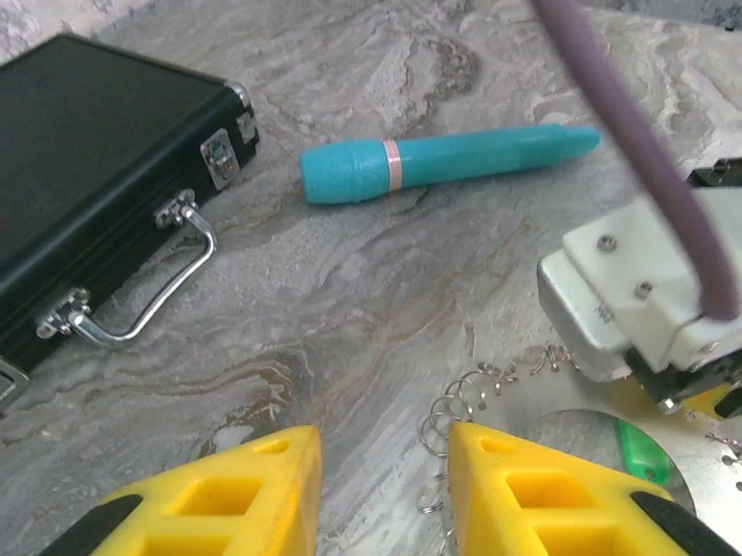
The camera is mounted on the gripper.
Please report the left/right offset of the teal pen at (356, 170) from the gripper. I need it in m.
0.018 m left
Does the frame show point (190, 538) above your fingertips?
no
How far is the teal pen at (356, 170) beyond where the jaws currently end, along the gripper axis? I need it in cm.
24.8 cm
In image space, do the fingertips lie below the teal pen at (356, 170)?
yes
